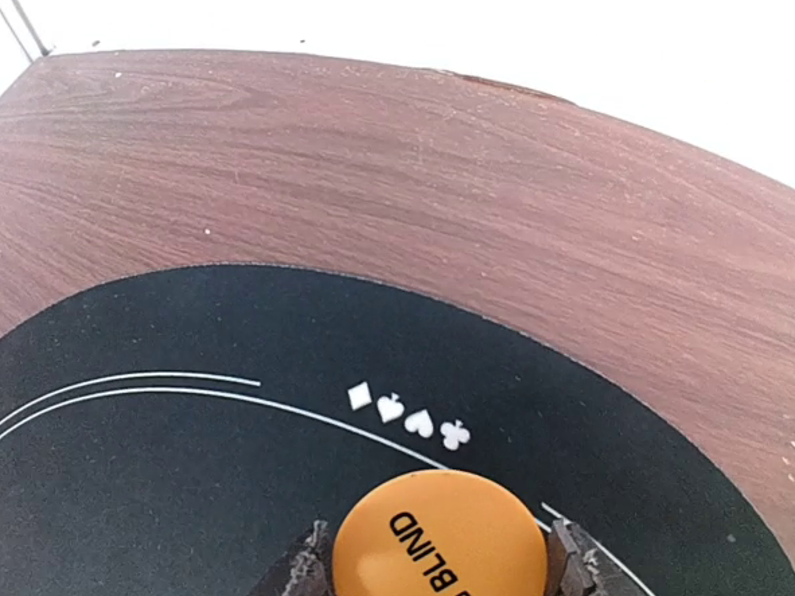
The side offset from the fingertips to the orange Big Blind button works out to 0.1 cm to the left.
